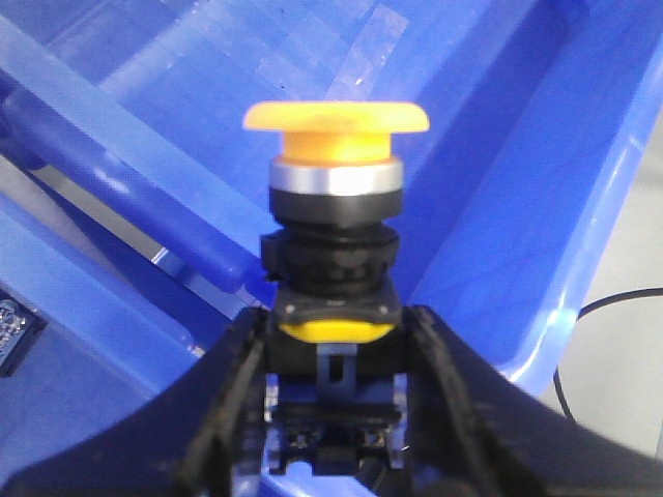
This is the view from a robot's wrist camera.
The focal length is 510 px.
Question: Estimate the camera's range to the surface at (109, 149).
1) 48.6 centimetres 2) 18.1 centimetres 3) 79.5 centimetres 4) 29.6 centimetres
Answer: 2)

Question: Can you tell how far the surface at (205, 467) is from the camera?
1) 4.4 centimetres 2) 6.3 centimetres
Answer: 2)

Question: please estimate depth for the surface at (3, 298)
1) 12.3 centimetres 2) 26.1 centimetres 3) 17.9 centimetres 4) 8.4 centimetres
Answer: 2)

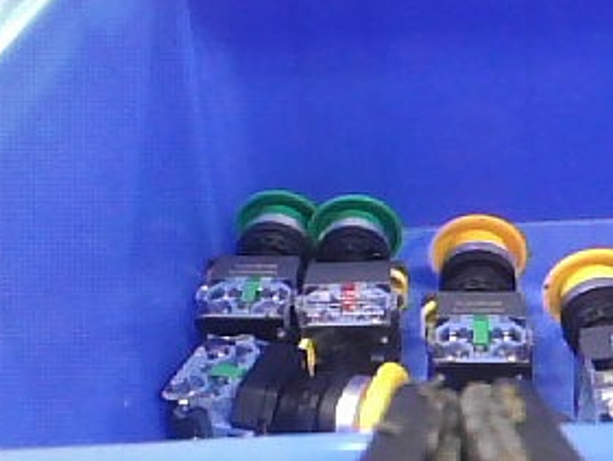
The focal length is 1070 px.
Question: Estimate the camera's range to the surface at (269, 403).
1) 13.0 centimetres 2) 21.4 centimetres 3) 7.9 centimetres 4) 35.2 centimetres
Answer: 4)

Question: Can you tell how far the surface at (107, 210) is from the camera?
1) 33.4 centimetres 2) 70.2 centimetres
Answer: 1)

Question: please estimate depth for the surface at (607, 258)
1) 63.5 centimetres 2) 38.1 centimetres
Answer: 2)

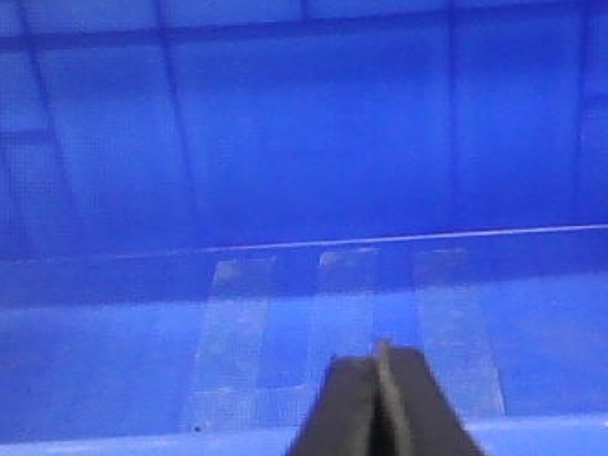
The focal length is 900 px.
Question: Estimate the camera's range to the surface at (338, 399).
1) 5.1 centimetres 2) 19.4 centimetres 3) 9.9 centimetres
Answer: 3)

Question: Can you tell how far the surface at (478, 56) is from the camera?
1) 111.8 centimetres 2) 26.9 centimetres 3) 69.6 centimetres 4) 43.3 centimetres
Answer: 4)

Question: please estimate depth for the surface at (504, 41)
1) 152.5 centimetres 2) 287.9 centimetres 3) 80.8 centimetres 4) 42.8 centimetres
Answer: 4)

